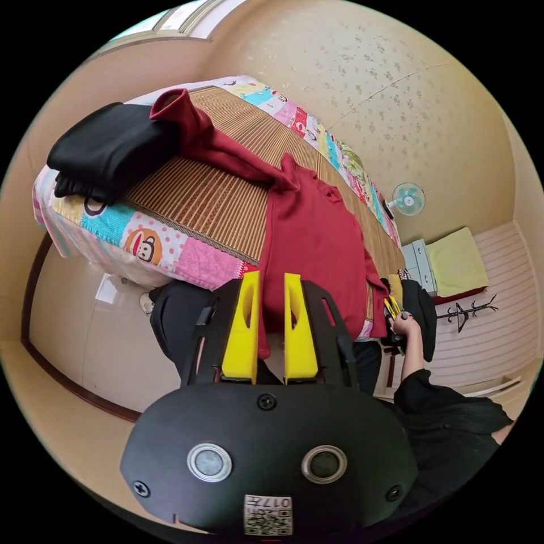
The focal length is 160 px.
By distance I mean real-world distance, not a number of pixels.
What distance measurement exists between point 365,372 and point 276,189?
0.78 metres

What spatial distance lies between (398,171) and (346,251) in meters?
1.79

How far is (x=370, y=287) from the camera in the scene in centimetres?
69.0

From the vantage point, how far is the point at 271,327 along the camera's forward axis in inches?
14.32

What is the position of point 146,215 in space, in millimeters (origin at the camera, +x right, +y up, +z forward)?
(-252, 121, 240)

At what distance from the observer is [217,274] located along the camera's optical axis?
12.18 inches

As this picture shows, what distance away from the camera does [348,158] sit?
1.16 m

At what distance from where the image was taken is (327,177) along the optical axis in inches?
29.71

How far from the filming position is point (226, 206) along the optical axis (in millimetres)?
355

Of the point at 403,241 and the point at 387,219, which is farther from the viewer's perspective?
the point at 403,241

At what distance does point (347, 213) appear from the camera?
66.5 cm

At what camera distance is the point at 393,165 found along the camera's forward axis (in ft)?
4.13

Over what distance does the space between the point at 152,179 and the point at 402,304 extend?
1060mm

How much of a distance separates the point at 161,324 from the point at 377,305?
82.1 cm

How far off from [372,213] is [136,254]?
145.1cm

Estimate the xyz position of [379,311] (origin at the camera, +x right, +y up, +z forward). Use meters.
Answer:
(0.496, -0.160, 0.655)

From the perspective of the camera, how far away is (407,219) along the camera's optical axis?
1.81 m

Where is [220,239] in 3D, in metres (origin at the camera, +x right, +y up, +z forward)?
(-0.117, 0.081, 0.327)

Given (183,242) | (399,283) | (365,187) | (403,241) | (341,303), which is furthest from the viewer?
(403,241)

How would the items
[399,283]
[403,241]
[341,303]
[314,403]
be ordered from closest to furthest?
[314,403] → [341,303] → [399,283] → [403,241]

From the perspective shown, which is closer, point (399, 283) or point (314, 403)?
point (314, 403)

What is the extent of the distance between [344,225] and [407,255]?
244.9cm

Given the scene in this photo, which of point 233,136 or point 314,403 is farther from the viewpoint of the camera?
point 233,136
